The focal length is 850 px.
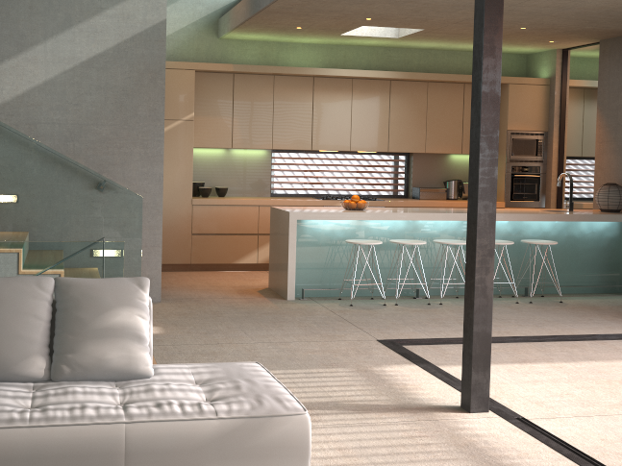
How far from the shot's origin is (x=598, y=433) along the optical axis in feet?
16.2

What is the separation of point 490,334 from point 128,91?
4470mm

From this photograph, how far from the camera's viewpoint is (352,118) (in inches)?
436

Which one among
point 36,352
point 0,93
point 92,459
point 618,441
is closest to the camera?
point 92,459

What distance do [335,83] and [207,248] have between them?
8.90 ft

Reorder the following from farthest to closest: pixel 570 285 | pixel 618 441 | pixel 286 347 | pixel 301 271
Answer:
1. pixel 570 285
2. pixel 301 271
3. pixel 286 347
4. pixel 618 441

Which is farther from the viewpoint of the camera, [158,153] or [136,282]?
[158,153]

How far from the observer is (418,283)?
8700 millimetres

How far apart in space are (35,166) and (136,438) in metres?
3.70

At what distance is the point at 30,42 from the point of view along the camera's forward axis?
7707mm

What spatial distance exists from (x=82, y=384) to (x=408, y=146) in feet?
26.1

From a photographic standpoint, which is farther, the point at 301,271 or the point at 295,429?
the point at 301,271

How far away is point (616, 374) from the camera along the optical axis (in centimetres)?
631

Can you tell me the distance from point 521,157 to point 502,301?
3104 millimetres

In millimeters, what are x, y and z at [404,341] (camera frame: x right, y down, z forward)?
(744, 871, 6997)

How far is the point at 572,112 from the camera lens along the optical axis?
12.0 m

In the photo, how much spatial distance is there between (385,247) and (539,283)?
1751 mm

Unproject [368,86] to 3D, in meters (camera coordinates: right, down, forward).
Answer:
(0.75, -1.91, 11.09)

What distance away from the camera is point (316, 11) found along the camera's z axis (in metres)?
8.60

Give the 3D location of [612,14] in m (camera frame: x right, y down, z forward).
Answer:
(3.01, -2.19, 8.65)

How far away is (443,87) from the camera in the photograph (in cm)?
1138

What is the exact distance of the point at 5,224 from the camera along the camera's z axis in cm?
655
